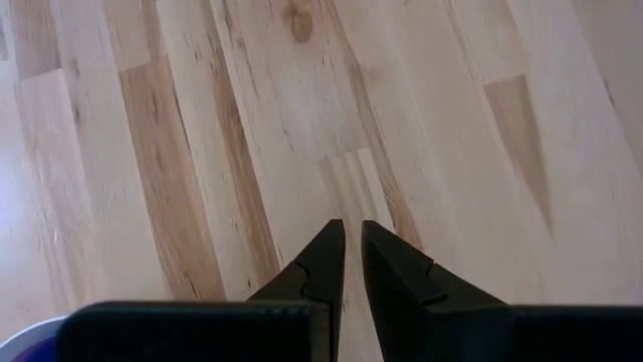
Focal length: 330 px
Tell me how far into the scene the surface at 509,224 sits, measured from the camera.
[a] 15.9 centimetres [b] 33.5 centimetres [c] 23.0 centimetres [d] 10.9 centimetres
c
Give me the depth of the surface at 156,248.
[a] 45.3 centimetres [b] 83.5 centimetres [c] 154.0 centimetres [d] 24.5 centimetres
d
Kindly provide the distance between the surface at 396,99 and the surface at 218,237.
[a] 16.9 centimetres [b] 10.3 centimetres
a
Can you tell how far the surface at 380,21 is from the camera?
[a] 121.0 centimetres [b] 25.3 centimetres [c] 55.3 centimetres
b
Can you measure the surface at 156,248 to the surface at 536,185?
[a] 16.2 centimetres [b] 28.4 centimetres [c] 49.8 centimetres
b
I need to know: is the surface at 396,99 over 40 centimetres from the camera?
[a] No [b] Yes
a
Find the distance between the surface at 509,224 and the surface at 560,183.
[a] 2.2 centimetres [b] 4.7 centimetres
b
